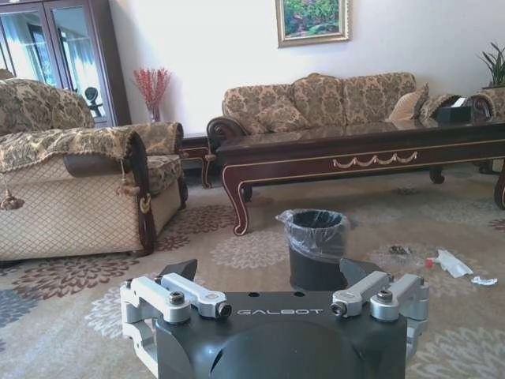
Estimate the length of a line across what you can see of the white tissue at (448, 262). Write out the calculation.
Actual size ≈ 12.5 cm
Opposite edges: (438, 255), (464, 274)
Size in pixels = sqrt((464 - 438)^2 + (274 - 255)^2) = 32 px
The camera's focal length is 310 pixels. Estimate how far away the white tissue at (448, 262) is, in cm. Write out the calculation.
Depth = focal length * actual size / size in pixels = 310 * 12.5 / 32 = 121.1 cm
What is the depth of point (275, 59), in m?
3.504
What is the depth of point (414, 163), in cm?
166.3
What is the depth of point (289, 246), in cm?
117.3
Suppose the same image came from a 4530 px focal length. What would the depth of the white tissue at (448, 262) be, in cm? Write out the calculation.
Depth = focal length * actual size / size in pixels = 4530 * 12.5 / 32 = 1769.5 cm
